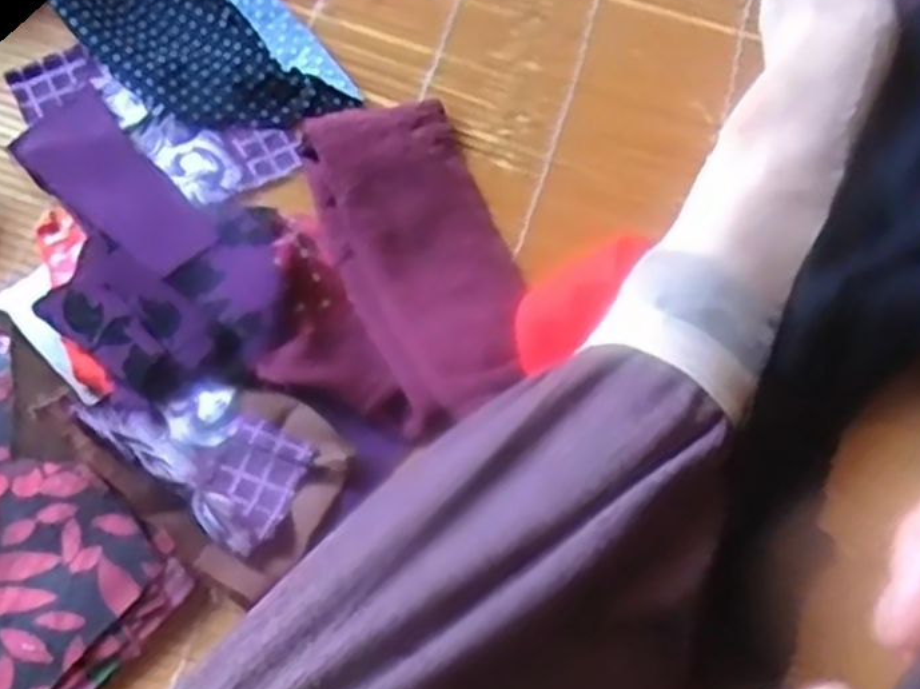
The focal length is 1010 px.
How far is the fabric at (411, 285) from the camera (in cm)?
42.5
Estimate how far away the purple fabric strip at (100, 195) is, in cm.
42.7
